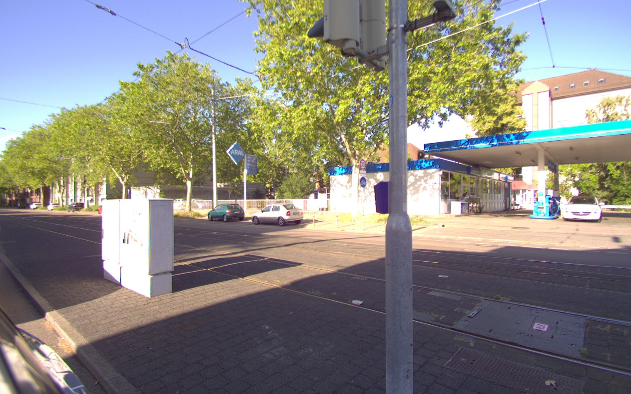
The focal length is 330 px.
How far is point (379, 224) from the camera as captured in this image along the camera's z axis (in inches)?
773

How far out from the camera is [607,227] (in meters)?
15.3

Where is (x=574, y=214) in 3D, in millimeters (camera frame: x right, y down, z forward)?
(15045, 1040, 18697)

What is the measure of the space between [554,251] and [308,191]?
2495 cm

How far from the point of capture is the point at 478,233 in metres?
14.7

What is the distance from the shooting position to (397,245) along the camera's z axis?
1018cm

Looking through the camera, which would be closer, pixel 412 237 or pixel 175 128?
pixel 412 237

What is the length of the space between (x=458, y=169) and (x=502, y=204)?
16.3 m

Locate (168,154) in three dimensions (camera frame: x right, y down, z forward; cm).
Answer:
(-1622, -458, 3739)

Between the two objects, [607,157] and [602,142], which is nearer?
[602,142]

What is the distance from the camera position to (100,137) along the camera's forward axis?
37.9 meters

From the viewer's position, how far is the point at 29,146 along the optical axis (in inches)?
2365

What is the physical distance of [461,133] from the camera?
201 ft

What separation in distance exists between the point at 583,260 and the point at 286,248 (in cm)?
714

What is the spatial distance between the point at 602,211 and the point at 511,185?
81.5 ft

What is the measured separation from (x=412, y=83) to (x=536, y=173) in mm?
57989

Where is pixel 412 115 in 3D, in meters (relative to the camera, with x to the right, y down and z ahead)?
(0.59, -0.45, 1.90)

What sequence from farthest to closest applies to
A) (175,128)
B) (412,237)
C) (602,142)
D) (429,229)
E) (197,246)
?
1. (175,128)
2. (602,142)
3. (429,229)
4. (412,237)
5. (197,246)

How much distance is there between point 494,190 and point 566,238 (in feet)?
78.7

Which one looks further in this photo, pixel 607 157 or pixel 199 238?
pixel 607 157

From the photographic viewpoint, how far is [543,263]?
6.93 m

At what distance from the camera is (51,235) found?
14.2 meters

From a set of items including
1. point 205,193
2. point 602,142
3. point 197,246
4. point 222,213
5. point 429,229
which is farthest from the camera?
point 205,193
